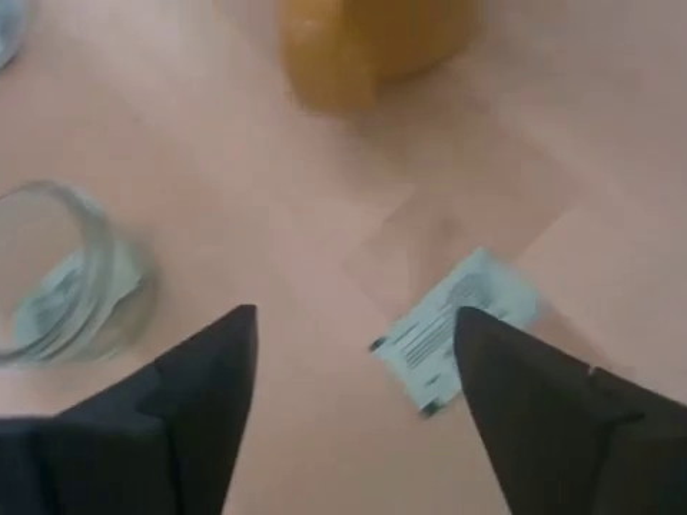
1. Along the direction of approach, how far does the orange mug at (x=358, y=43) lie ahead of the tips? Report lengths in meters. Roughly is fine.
0.07
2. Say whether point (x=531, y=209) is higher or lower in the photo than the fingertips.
higher
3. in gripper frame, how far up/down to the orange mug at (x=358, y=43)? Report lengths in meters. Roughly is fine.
0.07 up
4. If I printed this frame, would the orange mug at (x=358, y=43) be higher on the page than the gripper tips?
yes
